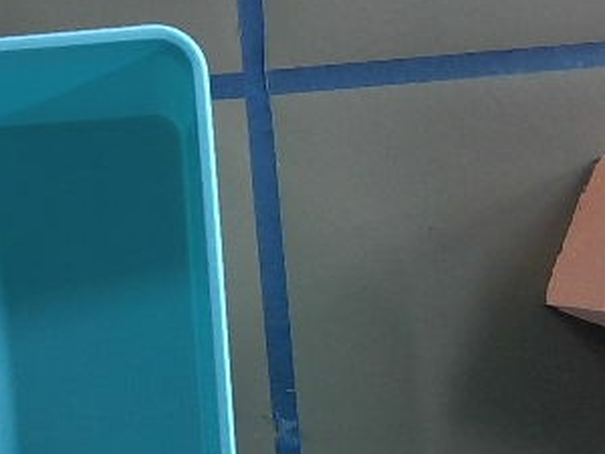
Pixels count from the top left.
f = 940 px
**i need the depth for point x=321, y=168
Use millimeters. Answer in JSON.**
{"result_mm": 372}

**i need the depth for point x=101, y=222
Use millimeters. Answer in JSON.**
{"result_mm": 362}

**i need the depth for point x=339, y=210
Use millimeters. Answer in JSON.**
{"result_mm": 372}

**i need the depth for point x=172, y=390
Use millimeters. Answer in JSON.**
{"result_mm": 363}

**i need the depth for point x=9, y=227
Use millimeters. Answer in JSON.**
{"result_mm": 358}

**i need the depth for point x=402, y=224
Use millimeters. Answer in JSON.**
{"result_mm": 374}

